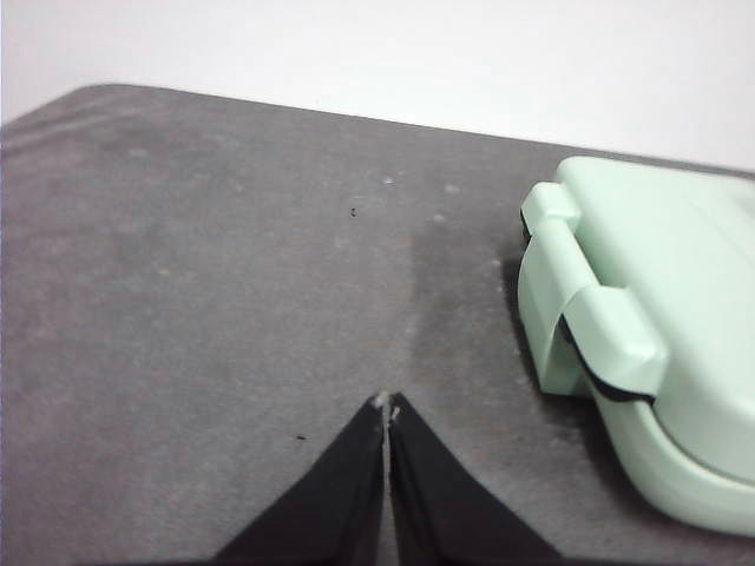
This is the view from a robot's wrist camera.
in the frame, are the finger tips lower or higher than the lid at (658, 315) The finger tips are lower in the frame.
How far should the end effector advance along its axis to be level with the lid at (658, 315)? It's 10.8 centimeters.
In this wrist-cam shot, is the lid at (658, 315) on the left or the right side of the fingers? I'd say right.
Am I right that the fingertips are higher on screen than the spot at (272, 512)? Yes.
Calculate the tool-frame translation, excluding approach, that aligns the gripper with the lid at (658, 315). Go 11.7 centimeters right and 2.3 centimeters down.
